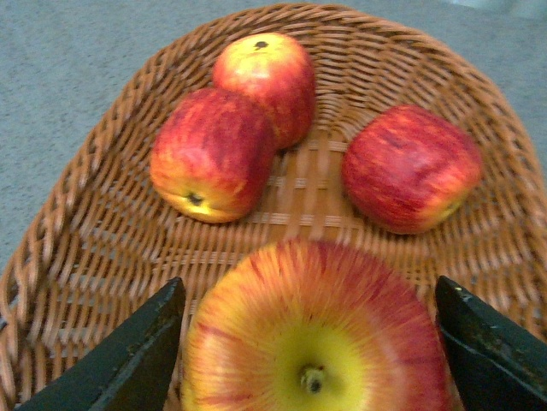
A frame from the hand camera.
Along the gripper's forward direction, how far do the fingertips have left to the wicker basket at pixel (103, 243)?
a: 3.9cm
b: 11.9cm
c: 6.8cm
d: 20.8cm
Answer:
c
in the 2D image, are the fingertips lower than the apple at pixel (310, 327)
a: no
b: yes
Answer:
a
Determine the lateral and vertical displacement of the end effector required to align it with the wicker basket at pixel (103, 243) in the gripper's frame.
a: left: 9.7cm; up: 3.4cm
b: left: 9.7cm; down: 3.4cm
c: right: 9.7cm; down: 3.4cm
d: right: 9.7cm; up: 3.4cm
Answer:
b
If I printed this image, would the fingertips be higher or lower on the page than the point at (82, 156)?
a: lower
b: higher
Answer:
a
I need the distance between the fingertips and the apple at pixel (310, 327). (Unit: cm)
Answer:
2.2cm
